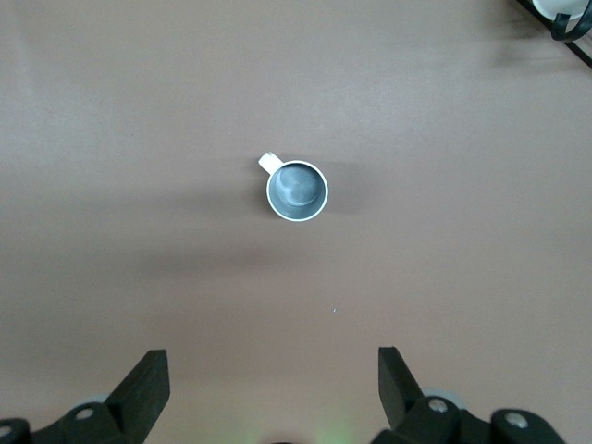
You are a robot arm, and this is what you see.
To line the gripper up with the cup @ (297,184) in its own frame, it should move 1.3cm right and 7.4cm up.
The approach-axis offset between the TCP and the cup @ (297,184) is 41.1cm.
